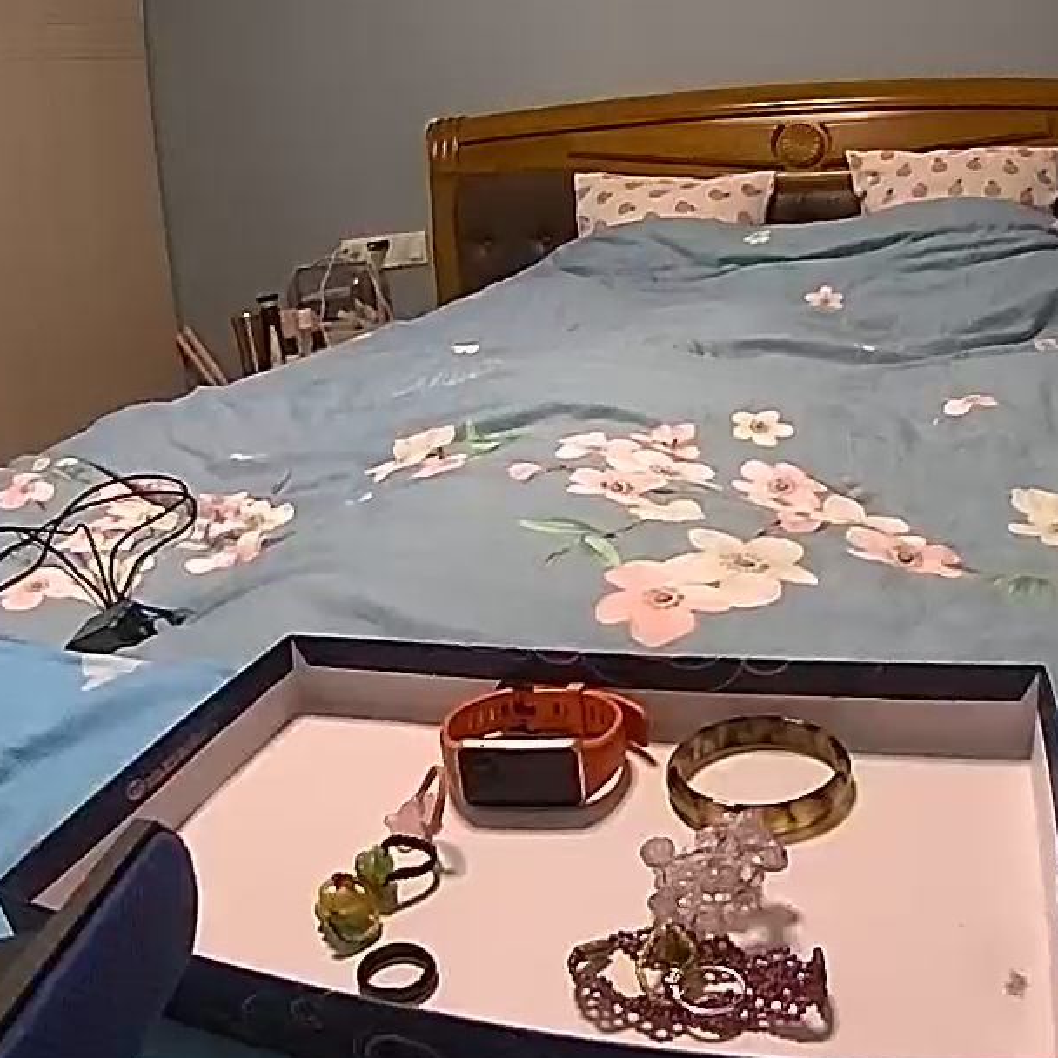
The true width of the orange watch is 7.1 cm.
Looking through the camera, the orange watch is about 34.7 cm away.
